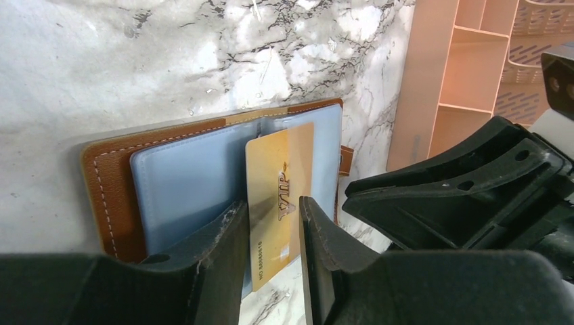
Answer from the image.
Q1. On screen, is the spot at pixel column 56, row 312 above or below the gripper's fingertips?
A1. below

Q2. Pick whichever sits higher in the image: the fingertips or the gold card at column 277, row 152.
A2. the gold card at column 277, row 152

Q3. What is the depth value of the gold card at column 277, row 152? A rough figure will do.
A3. approximately 15 cm

